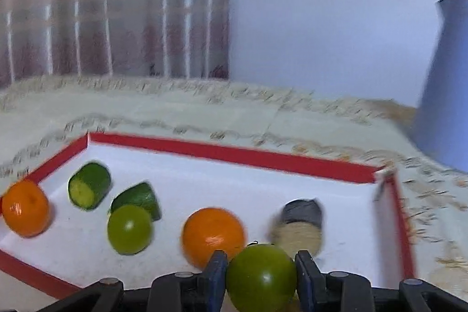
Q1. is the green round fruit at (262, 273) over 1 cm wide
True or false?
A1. True.

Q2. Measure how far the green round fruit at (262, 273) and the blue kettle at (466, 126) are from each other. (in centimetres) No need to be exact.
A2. 37 cm.

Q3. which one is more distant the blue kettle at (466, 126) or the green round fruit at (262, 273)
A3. The blue kettle.

